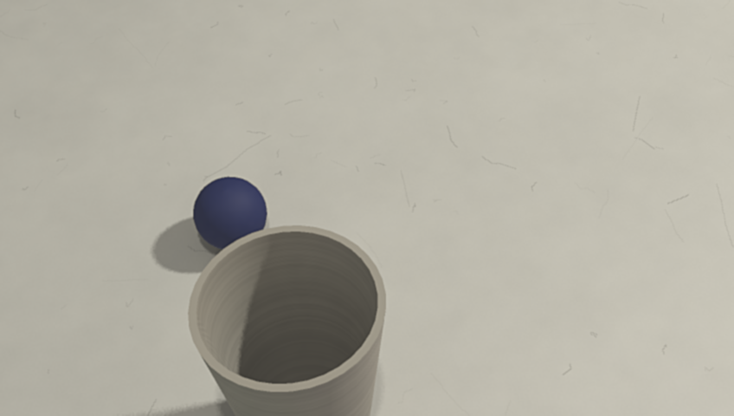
(1) Measure the straight-line distance from point (378, 252) to the ball seen at (228, 211). Round it.
Solution: approx. 8 centimetres
(2) Checking: how far is the ball seen at (228, 211) from my camera right now? Round it.
Solution: approx. 45 centimetres
(3) From this vantage point, how far off is point (378, 252)? Round it.
Solution: approx. 48 centimetres
(4) Distance from camera: which is greater, point (252, 393) or point (457, 126)?
Solution: point (457, 126)
